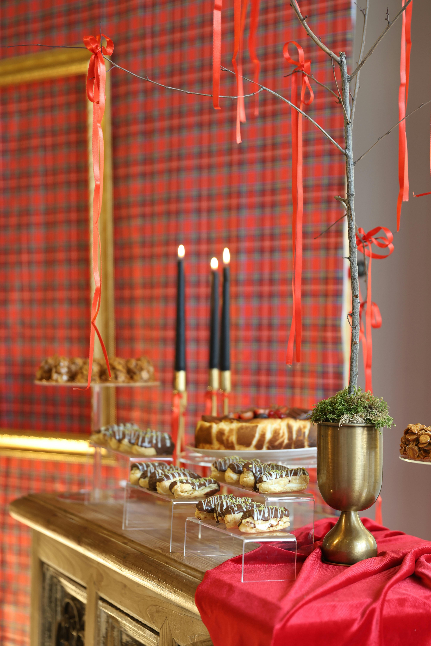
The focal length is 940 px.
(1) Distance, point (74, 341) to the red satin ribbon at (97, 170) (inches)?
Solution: 53.8 in
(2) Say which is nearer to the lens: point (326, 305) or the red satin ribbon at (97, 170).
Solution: The red satin ribbon at (97, 170)
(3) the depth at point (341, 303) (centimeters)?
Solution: 232.0 cm
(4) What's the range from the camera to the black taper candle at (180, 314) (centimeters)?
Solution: 210.9 cm
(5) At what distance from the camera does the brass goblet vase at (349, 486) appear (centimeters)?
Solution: 149.3 cm
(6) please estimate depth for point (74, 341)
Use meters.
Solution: 2.879 m
